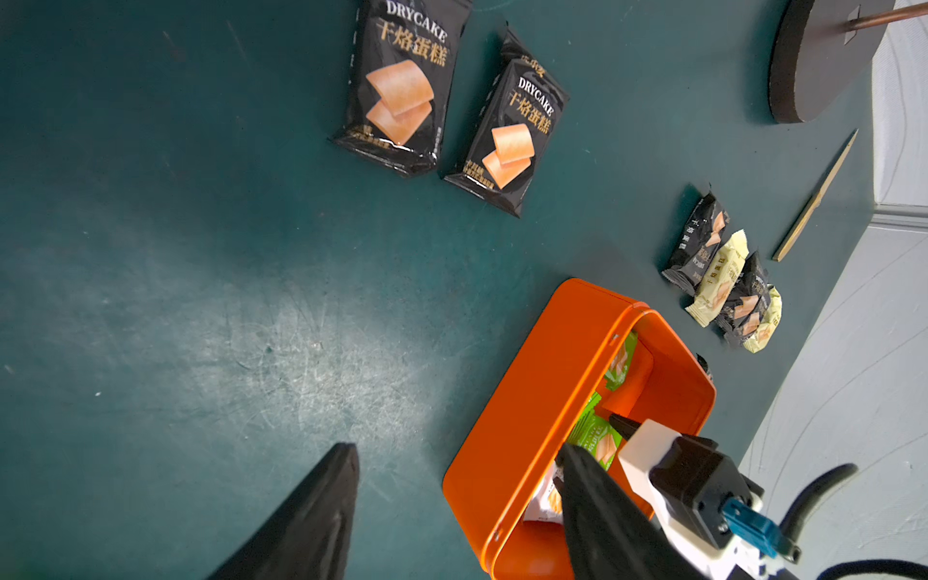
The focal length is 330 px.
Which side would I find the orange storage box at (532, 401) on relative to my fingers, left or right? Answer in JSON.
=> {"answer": "right"}
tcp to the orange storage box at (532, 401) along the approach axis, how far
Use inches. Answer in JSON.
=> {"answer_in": 3.5}
